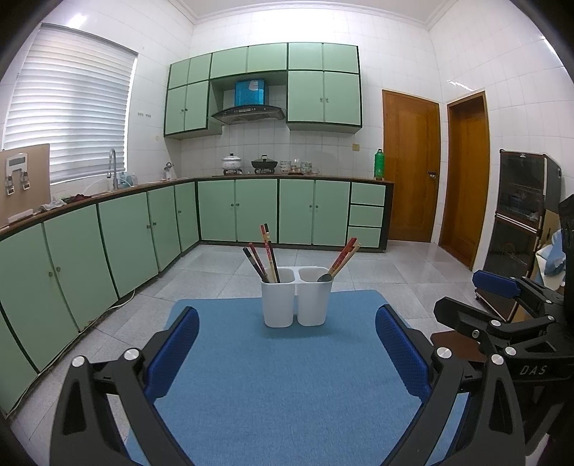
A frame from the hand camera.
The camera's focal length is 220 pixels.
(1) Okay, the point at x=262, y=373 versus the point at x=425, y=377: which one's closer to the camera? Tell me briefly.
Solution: The point at x=425, y=377 is in front.
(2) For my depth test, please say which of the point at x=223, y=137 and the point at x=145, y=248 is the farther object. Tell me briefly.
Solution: The point at x=223, y=137.
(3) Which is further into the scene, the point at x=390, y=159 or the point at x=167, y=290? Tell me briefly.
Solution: The point at x=390, y=159, by depth.
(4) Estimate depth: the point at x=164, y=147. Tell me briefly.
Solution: That's 2.2 m.
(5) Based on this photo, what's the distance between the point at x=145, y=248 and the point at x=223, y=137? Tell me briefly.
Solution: Roughly 1.8 m in a straight line.
